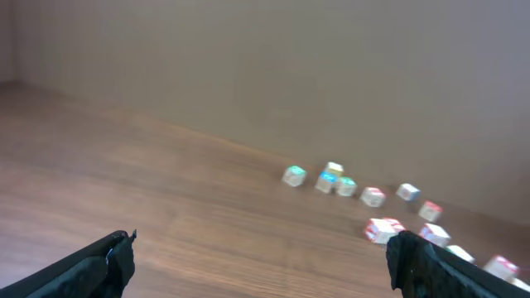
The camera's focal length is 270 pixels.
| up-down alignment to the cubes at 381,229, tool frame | Down by 24 centimeters. |
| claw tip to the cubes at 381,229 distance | 41 centimeters. |
